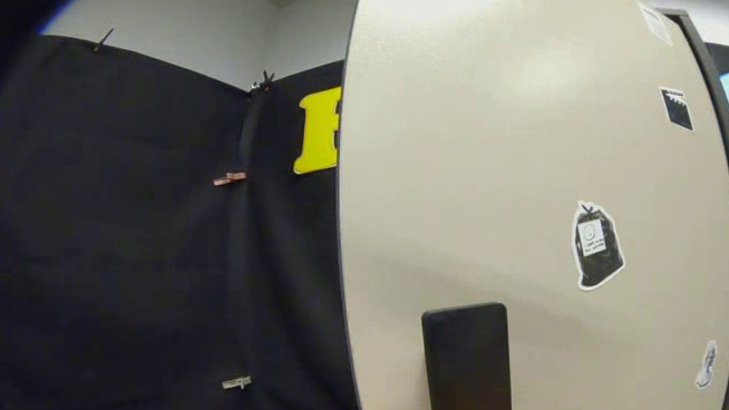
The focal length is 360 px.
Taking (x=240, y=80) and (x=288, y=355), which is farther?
(x=240, y=80)

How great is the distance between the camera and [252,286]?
3.376 feet

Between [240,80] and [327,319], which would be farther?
[240,80]

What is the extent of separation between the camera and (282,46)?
51.33 inches

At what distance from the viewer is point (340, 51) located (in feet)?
3.736

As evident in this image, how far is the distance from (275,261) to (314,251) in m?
0.141

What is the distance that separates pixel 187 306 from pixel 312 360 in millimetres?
392

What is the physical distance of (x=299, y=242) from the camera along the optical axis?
966 mm

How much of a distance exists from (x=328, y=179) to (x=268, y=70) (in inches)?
27.33

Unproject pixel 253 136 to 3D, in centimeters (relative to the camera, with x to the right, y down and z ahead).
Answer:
(-36.5, -25.9, 112.6)

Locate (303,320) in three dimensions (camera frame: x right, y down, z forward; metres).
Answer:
(-0.175, 0.336, 0.927)

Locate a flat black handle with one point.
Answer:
[466,387]

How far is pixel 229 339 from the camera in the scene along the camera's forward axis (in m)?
0.975

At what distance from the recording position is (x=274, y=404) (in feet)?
3.102

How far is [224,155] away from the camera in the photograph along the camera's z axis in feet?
3.545

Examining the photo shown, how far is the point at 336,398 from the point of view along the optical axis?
2.789 ft

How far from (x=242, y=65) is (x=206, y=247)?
0.747m
